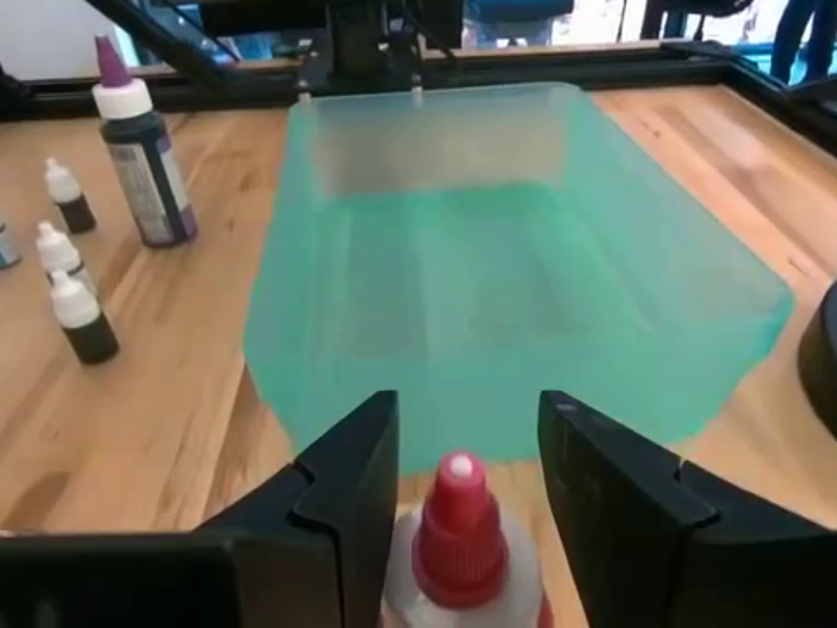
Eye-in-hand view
What's the left-right, up-down, front-back correction to get the jaws on the pink-topped bottle, in mm? Answer in JSON. Positive means left and up and forward.
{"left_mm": 4, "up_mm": -10, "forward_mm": -32}
What distance is the translucent green tray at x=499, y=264 from the camera at, in mm? Answer in JSON.
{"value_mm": 327}
Is the pointing axis of your fingers within 30 millimetres of the translucent green tray? Answer in JSON.
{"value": false}
